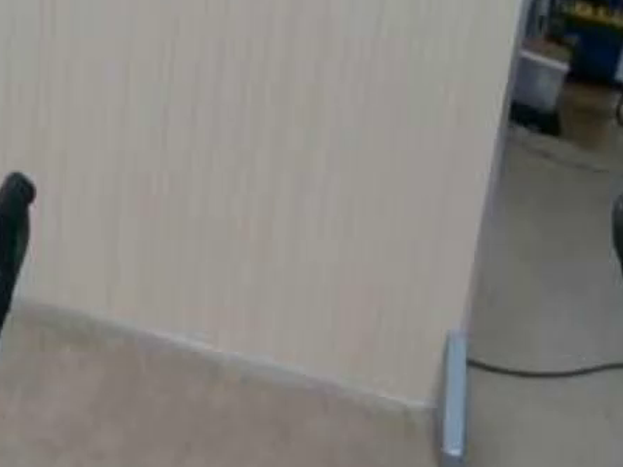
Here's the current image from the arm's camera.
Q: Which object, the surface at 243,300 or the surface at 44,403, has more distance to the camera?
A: The surface at 243,300.
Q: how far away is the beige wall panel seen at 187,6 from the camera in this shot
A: 39.0 inches.
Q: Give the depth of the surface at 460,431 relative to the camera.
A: 38.1 inches.
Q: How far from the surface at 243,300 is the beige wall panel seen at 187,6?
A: 13.6 inches.
